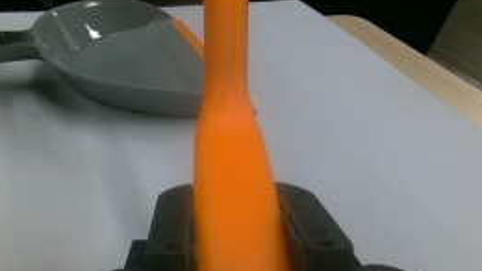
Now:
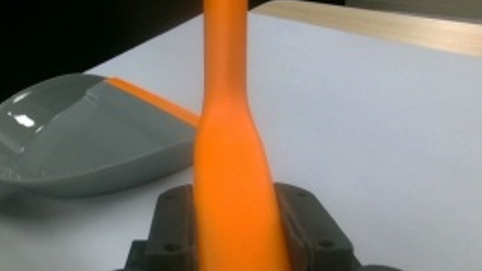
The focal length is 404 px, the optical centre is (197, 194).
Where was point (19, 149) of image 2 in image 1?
[74, 47]
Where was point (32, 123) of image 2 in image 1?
[93, 30]
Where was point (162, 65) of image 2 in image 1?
hidden
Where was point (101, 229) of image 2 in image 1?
[111, 135]
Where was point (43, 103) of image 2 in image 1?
[110, 17]
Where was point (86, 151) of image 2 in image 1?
[127, 72]
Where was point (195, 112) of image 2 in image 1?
hidden
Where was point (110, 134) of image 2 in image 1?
[153, 67]
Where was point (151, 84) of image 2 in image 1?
hidden
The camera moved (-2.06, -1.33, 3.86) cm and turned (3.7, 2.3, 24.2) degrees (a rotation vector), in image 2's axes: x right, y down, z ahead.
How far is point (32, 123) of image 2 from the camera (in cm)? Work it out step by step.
In image 1: (93, 30)
Lens distortion: small
Without the rotation = (93, 30) rotated by (-3.7, -2.3, -24.2) degrees = (26, 116)
Disparity in y = 116 - 123 = -7 px, too small to triangulate
Depth by eye ≈ 33.5 cm
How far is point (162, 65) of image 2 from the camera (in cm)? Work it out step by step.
In image 1: hidden, so can't triangulate
Depth by eye ≈ 40.1 cm
